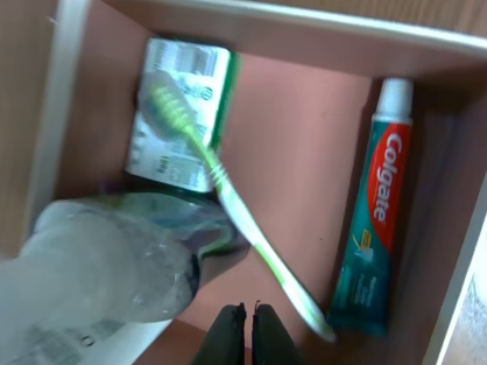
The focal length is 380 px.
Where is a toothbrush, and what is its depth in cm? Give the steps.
Location: (168, 111)
Endpoints: (144, 75), (315, 332)
Span in pixels = √((315 - 144)² + (332 - 75)²) = 309 px
True span ≈ 18.8 cm
Depth = focal length × true span / span in pixels = 380 × 18.8 / 309 = 23.1 cm
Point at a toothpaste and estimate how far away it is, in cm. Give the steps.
Location: (359, 300)
Endpoints: (355, 329), (389, 78)
Span in pixels = √((389 - 355)² + (329 - 78)²) = 253 px
True span ≈ 14.1 cm
Depth = focal length × true span / span in pixels = 380 × 14.1 / 253 = 21.2 cm
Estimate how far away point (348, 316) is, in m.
0.217
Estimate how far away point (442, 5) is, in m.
0.206
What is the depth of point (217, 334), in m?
0.075
